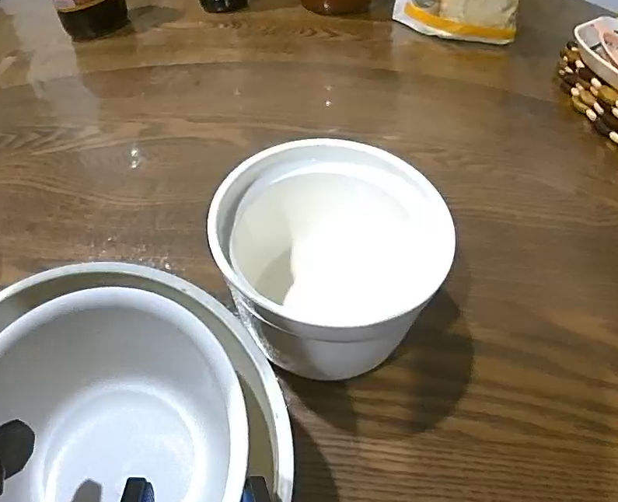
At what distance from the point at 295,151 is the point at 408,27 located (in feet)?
0.92

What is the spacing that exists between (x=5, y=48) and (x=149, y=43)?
18.9cm

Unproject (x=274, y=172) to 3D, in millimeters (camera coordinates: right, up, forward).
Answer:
(-12, 31, 185)

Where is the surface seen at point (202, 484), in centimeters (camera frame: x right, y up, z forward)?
(-3.0, -6.8, 12.5)

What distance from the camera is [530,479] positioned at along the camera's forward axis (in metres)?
0.17

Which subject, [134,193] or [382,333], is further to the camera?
[134,193]

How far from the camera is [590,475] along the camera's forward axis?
170mm

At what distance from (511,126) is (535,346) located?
0.17 m

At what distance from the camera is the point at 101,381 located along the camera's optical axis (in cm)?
14.5

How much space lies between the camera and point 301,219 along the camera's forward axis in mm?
195

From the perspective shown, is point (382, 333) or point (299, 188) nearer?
point (382, 333)

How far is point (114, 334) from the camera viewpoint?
0.14 metres

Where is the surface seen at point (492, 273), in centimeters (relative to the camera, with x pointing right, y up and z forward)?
(9.3, -0.7, 23.0)

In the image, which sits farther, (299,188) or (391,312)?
(299,188)

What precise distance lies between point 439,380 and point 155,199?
0.566ft

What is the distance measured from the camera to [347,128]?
29.3 centimetres

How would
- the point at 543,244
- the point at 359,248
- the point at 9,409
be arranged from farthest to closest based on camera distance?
the point at 543,244 → the point at 359,248 → the point at 9,409

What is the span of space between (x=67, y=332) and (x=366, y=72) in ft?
0.92

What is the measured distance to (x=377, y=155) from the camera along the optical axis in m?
0.18

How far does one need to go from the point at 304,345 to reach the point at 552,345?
0.13 m

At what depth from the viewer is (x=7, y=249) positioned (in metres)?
0.23

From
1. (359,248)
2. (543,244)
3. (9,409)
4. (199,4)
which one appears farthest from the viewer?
(199,4)

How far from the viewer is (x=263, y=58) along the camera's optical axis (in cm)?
34.7
